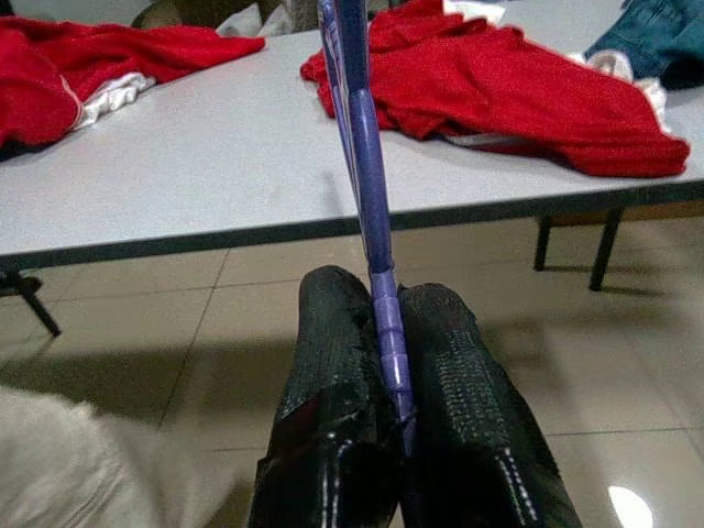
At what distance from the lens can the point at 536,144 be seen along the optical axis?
0.31 m

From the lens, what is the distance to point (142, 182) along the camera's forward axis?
0.37m

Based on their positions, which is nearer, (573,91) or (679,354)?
(573,91)

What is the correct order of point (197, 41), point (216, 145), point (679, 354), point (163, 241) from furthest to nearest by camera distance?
1. point (679, 354)
2. point (197, 41)
3. point (216, 145)
4. point (163, 241)

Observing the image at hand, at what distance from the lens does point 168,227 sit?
0.993 ft

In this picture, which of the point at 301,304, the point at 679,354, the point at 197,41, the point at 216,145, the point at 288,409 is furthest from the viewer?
the point at 679,354

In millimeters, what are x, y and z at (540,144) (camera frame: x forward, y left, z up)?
(305, -130, 79)

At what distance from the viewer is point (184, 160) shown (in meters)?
0.40

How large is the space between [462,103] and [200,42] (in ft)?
1.76

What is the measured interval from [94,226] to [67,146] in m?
0.22

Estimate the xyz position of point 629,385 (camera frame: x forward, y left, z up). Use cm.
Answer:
(87.9, -55.2, -24.9)

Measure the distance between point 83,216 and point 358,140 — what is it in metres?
0.33

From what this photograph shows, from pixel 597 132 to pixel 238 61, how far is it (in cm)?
58.8

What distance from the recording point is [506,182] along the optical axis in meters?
0.29

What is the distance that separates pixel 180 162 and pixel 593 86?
33.8cm

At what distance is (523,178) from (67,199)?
1.163ft

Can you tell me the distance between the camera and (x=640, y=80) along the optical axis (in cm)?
35.0

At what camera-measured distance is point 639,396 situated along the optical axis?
2.823 feet

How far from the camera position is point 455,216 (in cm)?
28.1

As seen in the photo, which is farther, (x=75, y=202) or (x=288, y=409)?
(x=75, y=202)

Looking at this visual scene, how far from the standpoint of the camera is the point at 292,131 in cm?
41.2

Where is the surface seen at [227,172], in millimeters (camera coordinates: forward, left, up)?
(362, 101, 71)
